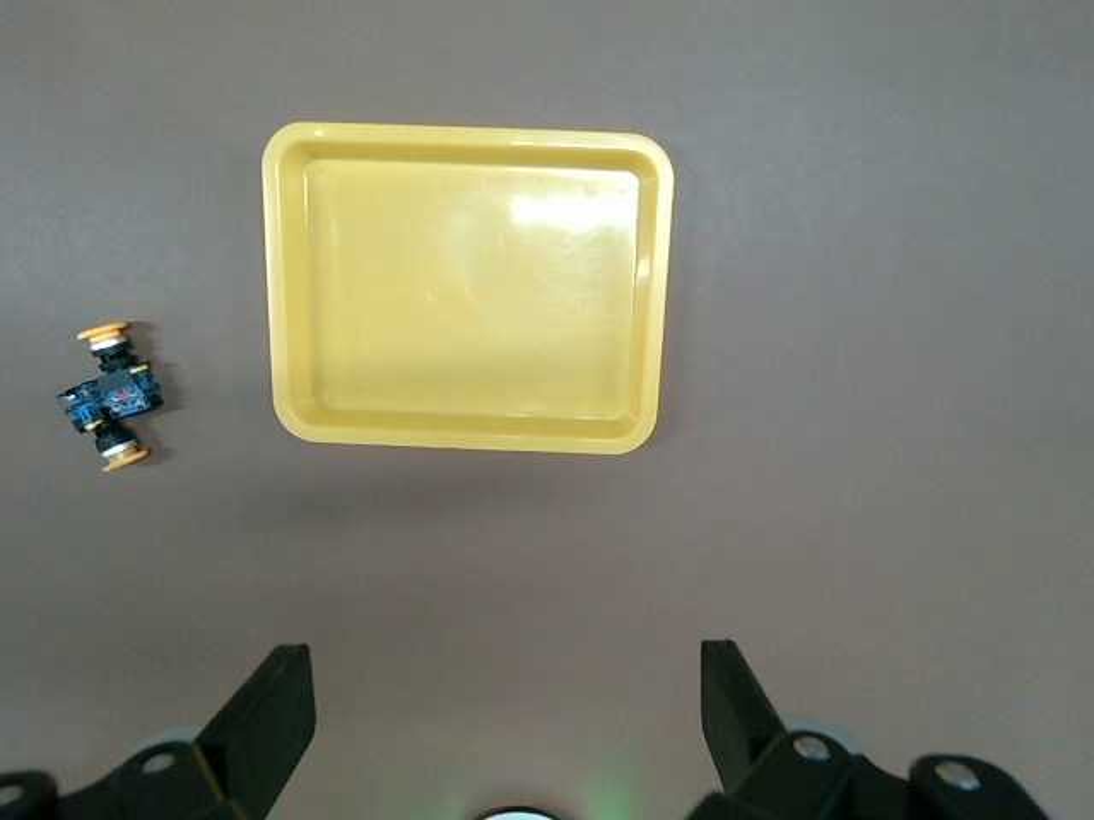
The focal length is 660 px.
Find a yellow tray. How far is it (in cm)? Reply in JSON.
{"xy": [464, 135], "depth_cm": 52.4}
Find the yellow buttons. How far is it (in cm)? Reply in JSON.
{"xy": [113, 395], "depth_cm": 57.3}
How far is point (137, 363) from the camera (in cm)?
59.1
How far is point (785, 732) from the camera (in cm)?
11.4
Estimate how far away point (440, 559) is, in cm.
62.8
